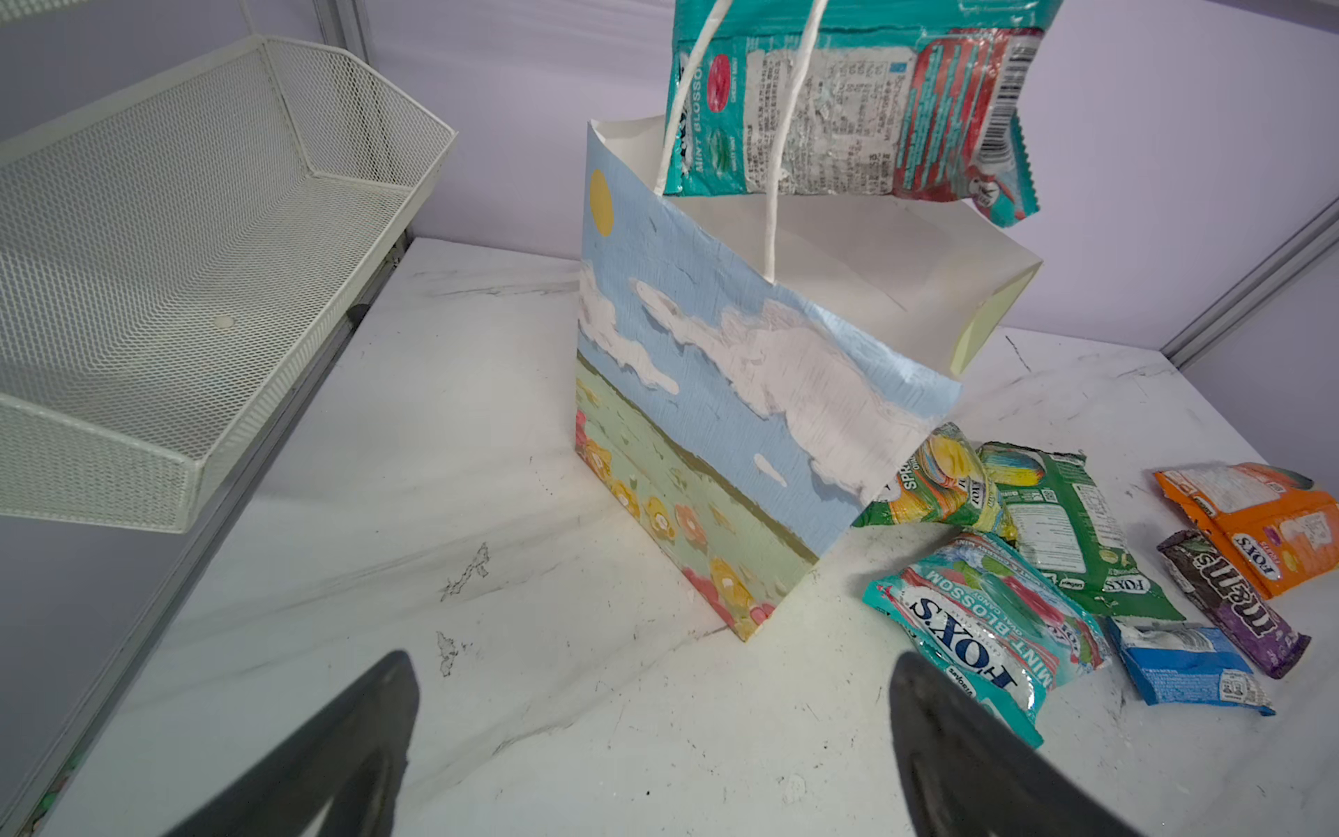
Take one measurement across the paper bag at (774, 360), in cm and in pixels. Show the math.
True size ≈ 19.8 cm
Edges: (583, 214), (905, 460)
Apparent size = √((905 - 583)² + (460 - 214)²) = 405 px
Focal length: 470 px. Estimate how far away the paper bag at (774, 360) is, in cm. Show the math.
Depth = focal length × true size / apparent size = 470 × 19.8 / 405 = 23.0 cm
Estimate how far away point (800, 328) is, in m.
0.20
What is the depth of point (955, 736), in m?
0.07
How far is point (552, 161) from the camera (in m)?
0.58
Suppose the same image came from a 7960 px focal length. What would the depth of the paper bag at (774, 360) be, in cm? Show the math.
Depth = focal length × true size / apparent size = 7960 × 19.8 / 405 = 389.2 cm
